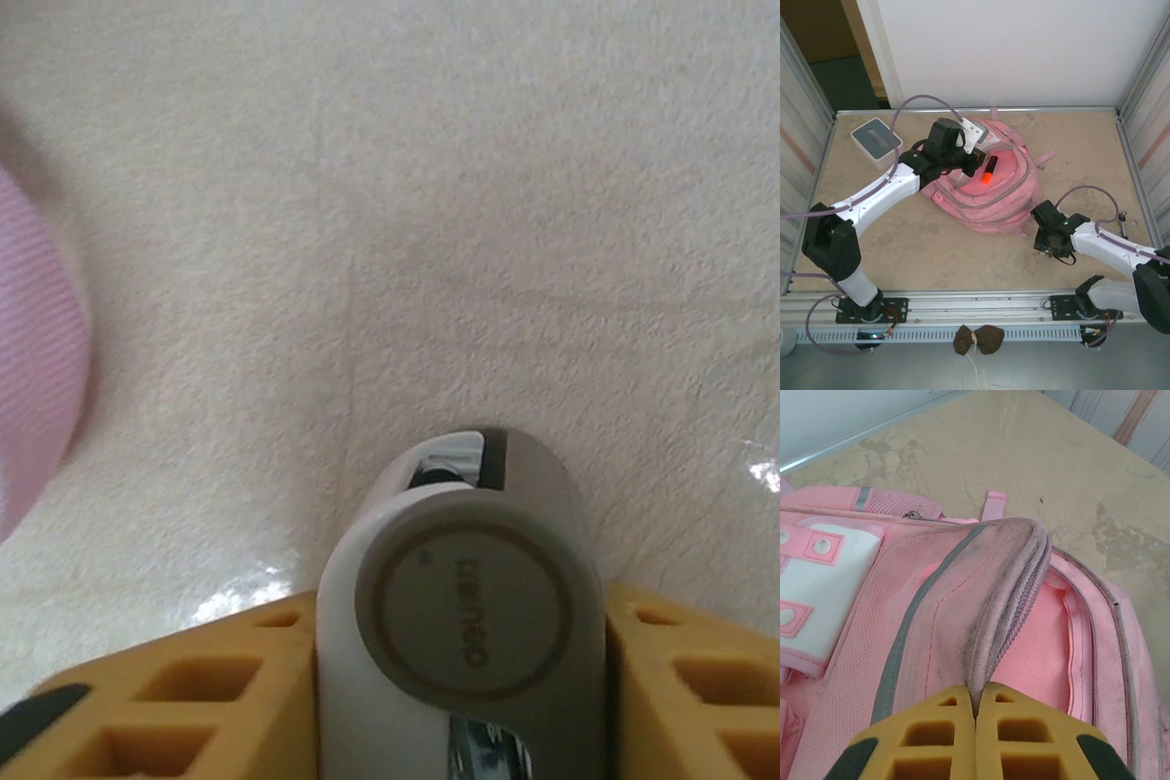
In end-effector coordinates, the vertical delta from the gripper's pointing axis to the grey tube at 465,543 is 0.027 m up.
